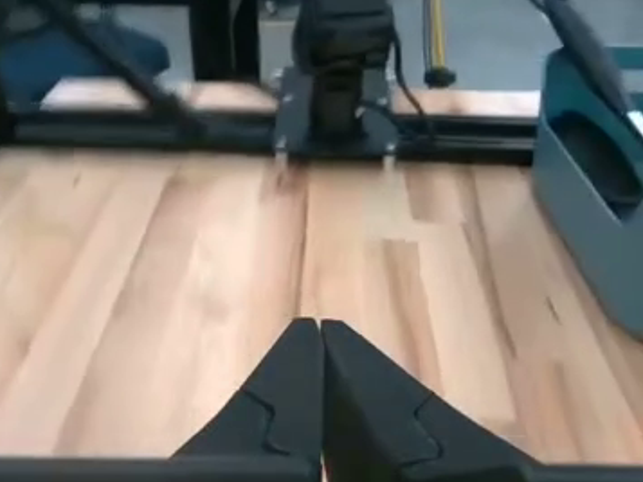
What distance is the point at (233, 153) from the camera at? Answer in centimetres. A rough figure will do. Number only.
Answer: 60
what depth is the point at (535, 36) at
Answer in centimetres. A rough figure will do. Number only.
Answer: 352
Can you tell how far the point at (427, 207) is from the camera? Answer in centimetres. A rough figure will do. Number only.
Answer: 54
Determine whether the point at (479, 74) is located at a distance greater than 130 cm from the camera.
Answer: Yep.
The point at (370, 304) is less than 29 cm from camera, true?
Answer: Nope.
